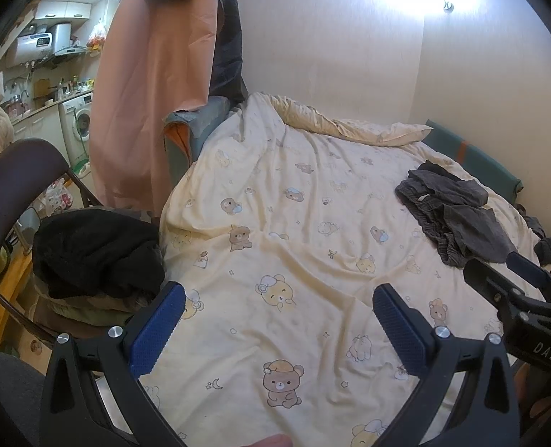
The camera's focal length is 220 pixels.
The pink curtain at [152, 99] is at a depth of 54 centimetres.
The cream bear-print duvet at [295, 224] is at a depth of 48 centimetres.
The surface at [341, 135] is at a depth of 104 centimetres.
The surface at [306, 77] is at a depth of 140 centimetres.
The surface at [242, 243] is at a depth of 40 centimetres.
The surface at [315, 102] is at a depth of 153 centimetres.
